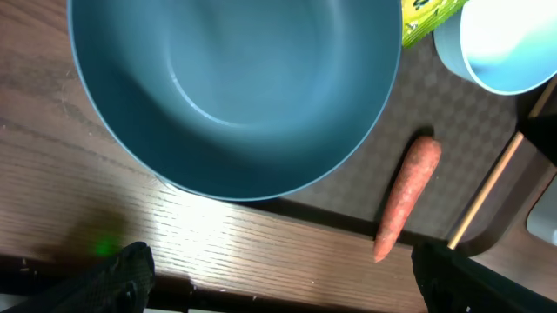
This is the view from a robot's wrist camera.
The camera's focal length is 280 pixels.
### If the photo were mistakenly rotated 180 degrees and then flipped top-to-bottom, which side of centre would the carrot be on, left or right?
left

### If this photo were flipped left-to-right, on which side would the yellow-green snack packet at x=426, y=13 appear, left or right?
left

